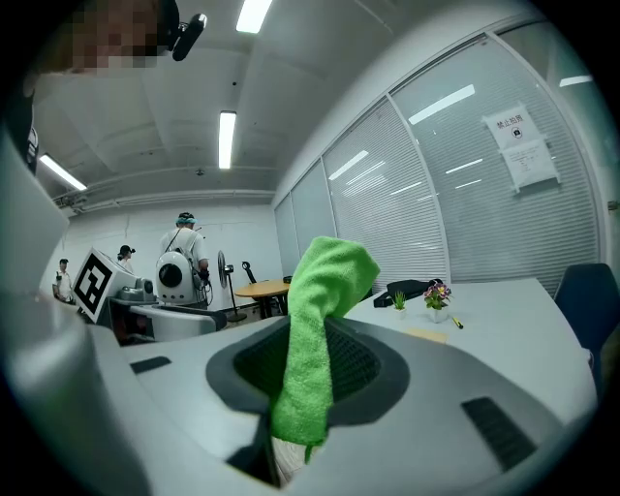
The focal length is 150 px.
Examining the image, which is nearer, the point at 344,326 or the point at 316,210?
the point at 344,326

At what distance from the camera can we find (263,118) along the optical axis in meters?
2.014

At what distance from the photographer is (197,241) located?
115.1cm

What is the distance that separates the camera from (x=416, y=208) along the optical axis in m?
0.927

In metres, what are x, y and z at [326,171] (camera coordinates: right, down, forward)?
(0.216, -0.943, 1.754)

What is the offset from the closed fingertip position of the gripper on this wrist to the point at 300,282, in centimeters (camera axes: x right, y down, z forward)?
(0.0, -2.4, 0.4)

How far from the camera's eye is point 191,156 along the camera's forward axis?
7.674 feet

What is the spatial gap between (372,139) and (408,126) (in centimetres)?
36.0

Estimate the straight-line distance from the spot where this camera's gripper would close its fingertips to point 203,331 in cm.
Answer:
10.7

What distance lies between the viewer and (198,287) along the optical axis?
1059 mm

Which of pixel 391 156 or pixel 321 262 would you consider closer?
pixel 321 262

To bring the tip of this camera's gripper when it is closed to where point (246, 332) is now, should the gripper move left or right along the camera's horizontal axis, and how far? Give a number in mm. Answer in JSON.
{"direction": "left", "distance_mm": 28}

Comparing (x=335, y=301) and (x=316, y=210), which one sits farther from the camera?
(x=316, y=210)

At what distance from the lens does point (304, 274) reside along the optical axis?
0.115 m

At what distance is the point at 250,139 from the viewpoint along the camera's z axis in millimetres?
2426

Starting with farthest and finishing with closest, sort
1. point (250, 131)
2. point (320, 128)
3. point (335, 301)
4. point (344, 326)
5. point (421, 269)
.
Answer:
1. point (250, 131)
2. point (320, 128)
3. point (421, 269)
4. point (335, 301)
5. point (344, 326)

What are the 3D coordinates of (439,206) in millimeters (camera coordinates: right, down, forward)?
(867, -259, 776)

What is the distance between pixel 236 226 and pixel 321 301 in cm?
370.8

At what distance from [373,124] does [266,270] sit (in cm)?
338.0

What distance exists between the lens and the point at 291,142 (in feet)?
8.048

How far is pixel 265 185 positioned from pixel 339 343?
4041 millimetres

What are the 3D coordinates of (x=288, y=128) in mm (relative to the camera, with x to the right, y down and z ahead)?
(-415, -2227, 2331)

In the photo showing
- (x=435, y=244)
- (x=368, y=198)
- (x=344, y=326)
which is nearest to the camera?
(x=344, y=326)

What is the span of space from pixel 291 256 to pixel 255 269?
3.432 ft

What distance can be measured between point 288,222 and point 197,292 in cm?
216.2

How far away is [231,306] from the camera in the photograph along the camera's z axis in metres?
2.968

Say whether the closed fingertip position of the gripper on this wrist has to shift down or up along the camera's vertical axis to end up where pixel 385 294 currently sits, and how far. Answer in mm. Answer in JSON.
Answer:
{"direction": "down", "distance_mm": 240}
